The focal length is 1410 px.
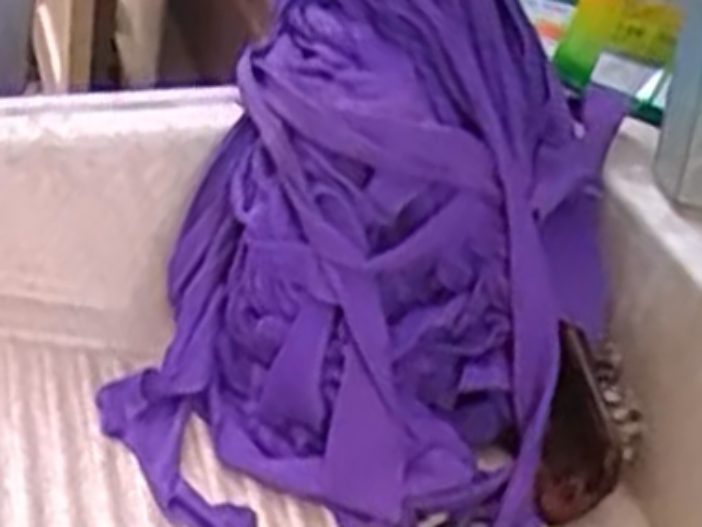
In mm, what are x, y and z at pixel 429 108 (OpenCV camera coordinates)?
(33, -66, 595)

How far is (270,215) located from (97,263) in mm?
125

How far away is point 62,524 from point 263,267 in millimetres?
137

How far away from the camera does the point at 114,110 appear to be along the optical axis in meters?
0.678

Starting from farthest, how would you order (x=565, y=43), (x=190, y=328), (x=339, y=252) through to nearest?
1. (x=565, y=43)
2. (x=190, y=328)
3. (x=339, y=252)

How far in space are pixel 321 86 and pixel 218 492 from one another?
17.8 cm

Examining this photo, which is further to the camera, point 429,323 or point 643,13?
point 643,13

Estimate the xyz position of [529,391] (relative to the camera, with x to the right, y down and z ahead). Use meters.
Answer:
(0.080, 0.057, 0.633)

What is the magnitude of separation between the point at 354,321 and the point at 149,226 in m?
0.144

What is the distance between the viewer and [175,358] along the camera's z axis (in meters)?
0.640

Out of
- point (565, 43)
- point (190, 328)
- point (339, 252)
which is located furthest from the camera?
point (565, 43)

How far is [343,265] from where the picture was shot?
1.927 feet

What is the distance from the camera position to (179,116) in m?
0.674

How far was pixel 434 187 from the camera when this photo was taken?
1.913 ft

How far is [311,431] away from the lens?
61.2 centimetres

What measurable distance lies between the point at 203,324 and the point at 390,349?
96mm

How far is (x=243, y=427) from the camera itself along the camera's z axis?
0.634m

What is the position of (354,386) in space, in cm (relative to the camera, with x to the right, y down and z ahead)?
(0.2, 5.2, 59.6)

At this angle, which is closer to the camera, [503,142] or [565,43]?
[503,142]

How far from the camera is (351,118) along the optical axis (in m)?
0.581

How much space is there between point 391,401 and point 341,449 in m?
0.030

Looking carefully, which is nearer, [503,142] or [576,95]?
[503,142]

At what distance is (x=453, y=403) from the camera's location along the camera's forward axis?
2.114 feet
